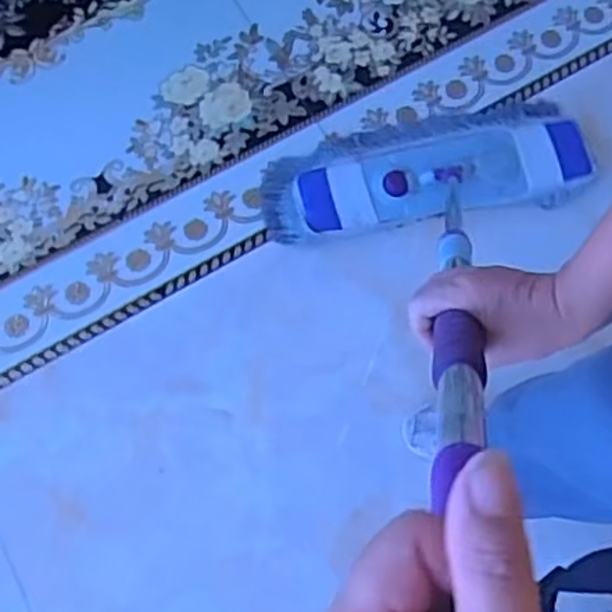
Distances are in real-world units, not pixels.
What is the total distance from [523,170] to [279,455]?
24.98 inches

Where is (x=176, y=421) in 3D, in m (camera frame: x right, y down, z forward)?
(-0.204, 0.180, 1.248)

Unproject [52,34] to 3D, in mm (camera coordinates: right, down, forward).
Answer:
(-492, -526, 1467)

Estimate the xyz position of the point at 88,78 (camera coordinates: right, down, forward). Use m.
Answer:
(-0.412, -0.430, 1.440)

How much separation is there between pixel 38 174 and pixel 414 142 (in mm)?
674

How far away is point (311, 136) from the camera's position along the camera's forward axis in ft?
4.608

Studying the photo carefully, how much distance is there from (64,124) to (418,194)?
65.6cm

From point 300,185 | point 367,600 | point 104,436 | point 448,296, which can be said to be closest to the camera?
point 367,600

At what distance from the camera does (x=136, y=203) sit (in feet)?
4.485

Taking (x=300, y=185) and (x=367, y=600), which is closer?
(x=367, y=600)

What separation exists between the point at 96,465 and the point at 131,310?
0.844ft

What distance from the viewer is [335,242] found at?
132.4cm

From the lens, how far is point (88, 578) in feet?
3.912

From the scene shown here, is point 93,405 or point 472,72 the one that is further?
point 472,72

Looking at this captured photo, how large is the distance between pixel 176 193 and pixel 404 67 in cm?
48.7

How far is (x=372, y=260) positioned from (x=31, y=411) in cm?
60.5

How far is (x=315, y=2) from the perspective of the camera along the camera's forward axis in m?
1.482

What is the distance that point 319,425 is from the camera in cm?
126.0

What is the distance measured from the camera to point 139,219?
4.453ft

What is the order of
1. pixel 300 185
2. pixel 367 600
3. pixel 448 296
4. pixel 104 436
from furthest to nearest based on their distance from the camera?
pixel 300 185 > pixel 104 436 > pixel 448 296 > pixel 367 600

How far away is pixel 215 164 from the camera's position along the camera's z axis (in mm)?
1395

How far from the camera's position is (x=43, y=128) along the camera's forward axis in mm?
1397
